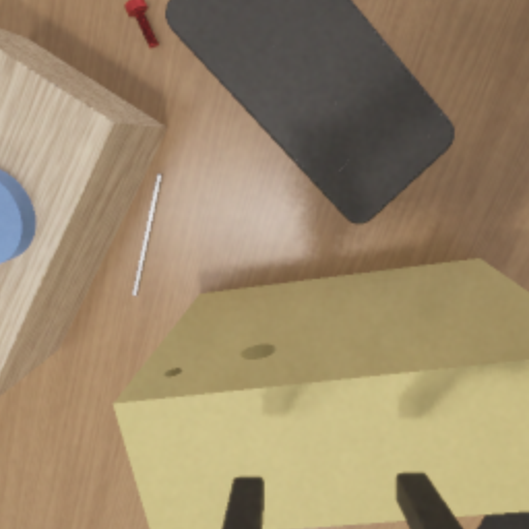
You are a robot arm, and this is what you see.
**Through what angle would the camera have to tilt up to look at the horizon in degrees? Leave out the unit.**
75

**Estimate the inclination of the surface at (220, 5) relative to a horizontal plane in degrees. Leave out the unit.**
0

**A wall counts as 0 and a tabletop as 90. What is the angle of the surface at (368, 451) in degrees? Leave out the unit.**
90

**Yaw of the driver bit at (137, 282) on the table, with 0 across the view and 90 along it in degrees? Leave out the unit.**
74

